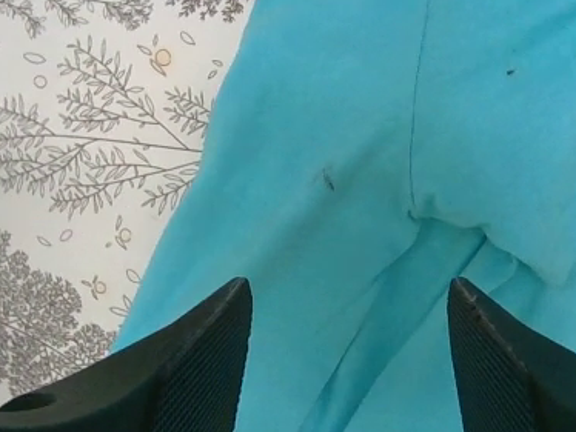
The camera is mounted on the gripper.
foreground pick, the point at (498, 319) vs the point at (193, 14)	the point at (498, 319)
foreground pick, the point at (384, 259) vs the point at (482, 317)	the point at (482, 317)
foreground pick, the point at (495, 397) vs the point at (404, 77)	the point at (495, 397)
